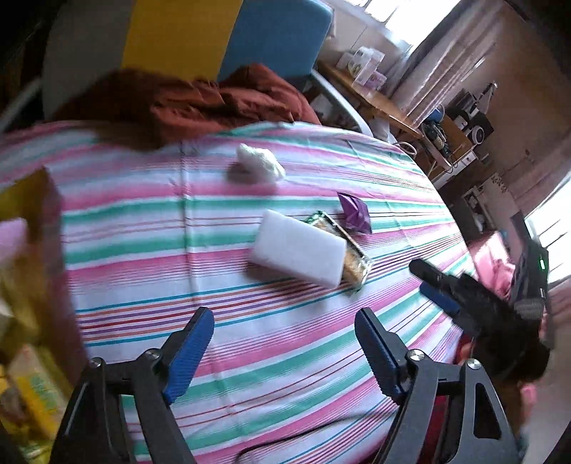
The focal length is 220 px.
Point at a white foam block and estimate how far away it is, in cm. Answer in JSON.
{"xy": [299, 247], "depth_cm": 22.4}
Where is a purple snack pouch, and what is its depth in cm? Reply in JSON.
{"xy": [353, 212], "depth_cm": 29.2}
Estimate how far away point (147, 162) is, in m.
0.215
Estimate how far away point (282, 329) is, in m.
0.199
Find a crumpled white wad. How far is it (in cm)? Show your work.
Position in the image: (258, 162)
Opposite edges: (250, 174), (271, 151)
Span in the image = √((271 - 250)² + (174 - 151)²) = 31 px
Actual span ≈ 3.9 cm
Distance = focal length × actual span / span in the image = 220 × 3.9 / 31 = 27.7 cm
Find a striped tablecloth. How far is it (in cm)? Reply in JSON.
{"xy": [285, 374], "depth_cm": 17.8}
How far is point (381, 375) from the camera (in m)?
0.077
